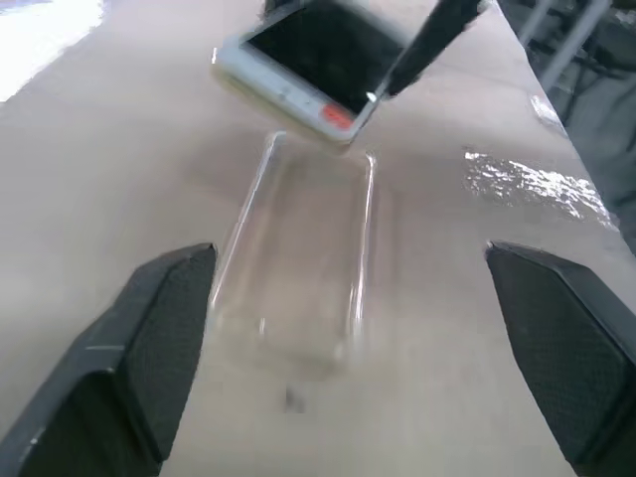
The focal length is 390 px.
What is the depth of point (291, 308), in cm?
15.5
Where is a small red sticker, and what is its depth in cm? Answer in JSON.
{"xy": [334, 114], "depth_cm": 16.5}
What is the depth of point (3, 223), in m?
0.154
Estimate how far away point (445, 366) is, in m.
0.151
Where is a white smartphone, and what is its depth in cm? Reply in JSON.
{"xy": [301, 72], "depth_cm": 17.1}
